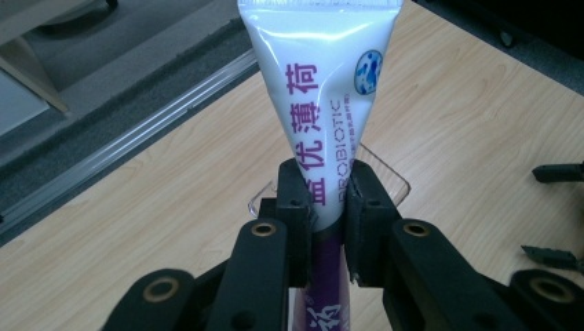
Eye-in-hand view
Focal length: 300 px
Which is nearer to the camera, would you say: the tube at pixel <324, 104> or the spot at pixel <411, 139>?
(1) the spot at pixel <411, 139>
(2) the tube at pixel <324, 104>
(2) the tube at pixel <324, 104>
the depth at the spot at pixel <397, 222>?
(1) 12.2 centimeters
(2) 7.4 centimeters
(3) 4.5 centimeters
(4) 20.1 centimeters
(2) 7.4 centimeters
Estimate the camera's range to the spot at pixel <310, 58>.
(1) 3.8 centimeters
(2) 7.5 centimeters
(2) 7.5 centimeters
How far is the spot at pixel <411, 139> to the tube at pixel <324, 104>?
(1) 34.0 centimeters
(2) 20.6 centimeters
(1) 34.0 centimeters
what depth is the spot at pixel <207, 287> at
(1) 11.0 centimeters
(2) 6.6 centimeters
(2) 6.6 centimeters
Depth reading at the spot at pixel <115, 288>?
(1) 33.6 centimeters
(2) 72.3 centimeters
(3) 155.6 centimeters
(1) 33.6 centimeters
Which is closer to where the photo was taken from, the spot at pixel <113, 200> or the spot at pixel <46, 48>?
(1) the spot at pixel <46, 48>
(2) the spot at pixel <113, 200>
(2) the spot at pixel <113, 200>
